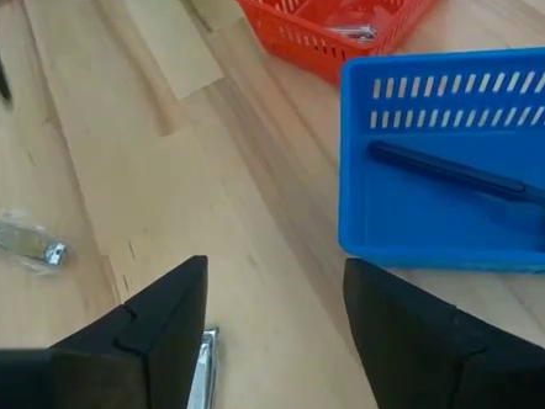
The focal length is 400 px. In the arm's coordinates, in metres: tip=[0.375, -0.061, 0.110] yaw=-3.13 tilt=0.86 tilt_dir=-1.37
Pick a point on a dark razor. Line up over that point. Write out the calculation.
Dark razor: at (483, 181)
Going straight down, the gripper lands at: (314, 337)
Offset right in the picture ≈ 0.100 m
Offset up in the picture ≈ 0.077 m
Picture right, in the arm's axes = (cos(yaw), sin(yaw)) = (cos(-3.13), sin(-3.13)) = (-1.000, -0.012)
Picture up, in the arm's axes = (-sin(yaw), cos(yaw)) = (0.012, -1.000)
Move = offset right · picture right + offset up · picture up = 0.100 · (-1.000, -0.012) + 0.077 · (0.012, -1.000) = (-0.099, -0.078) m
Goal = tip + move = (0.375, -0.061) + (-0.099, -0.078) = (0.276, -0.139) m
Distance to move = √((-0.099)² + (-0.078)²) = 0.126 m
Lined up before moving (within 0.02 m)? 0.126 ≥ 0.02, so no
